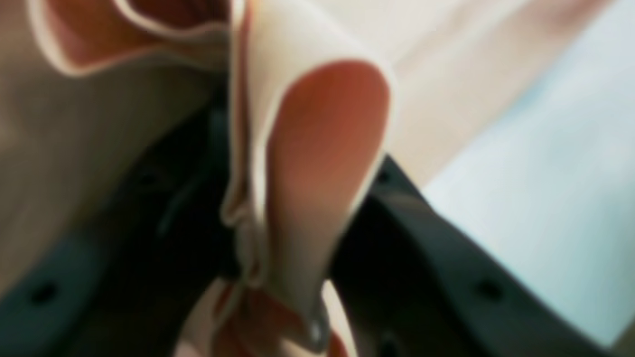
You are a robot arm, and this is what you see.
Question: How far is pixel (520, 98) from pixel (46, 313) (cm)?
Answer: 23.1 cm

Question: How far is pixel (600, 84) from pixel (466, 47) (cm)?
Answer: 8.6 cm

Question: How far is pixel (619, 287) from pixel (630, 5) (cm)?
Answer: 14.7 cm

Question: Report the depth value at pixel (466, 47). Use cm.
Answer: 22.4 cm

Question: Depth to pixel (471, 218), please. Use cm.
Answer: 23.5 cm

